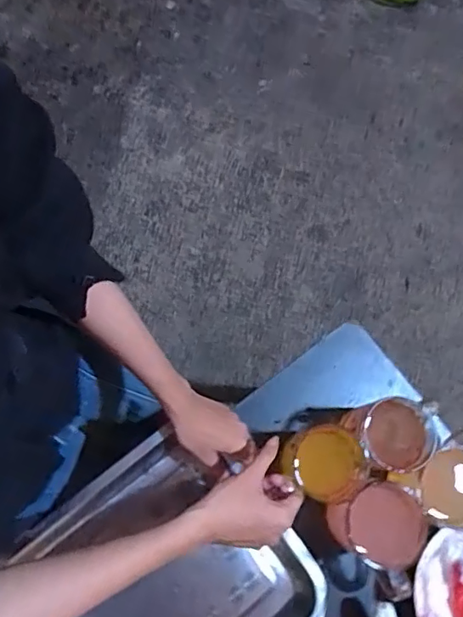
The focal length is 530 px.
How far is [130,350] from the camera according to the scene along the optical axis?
0.506m

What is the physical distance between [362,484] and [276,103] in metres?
1.251

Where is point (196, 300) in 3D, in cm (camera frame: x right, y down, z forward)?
(-9.4, -2.3, 139.9)

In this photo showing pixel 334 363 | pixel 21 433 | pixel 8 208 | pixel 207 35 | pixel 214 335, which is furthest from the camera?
pixel 207 35

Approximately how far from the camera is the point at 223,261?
1430 millimetres

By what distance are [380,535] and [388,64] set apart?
1439mm

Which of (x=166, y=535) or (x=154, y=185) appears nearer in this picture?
(x=166, y=535)

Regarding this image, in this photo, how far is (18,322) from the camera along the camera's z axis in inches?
15.83

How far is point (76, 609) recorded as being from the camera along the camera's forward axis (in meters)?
0.403

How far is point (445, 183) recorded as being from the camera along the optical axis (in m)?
1.507

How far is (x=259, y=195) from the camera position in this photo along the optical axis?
1.472 m

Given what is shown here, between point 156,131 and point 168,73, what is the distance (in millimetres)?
197

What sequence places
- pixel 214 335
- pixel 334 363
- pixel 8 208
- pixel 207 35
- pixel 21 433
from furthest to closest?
pixel 207 35 > pixel 214 335 > pixel 334 363 > pixel 21 433 > pixel 8 208

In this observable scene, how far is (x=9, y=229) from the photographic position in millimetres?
345

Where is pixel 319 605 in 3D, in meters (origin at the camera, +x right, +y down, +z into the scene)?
(0.090, 0.306, 0.558)

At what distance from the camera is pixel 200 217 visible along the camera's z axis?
145.3cm

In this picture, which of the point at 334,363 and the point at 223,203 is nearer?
the point at 334,363

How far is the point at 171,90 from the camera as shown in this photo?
4.991 ft

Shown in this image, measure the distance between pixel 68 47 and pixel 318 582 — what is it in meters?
1.560

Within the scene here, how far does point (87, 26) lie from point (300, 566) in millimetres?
1605

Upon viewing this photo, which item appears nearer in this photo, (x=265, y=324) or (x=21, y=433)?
(x=21, y=433)

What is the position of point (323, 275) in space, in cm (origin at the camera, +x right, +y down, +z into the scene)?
(25.1, -9.4, 144.9)

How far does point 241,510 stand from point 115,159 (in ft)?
3.977
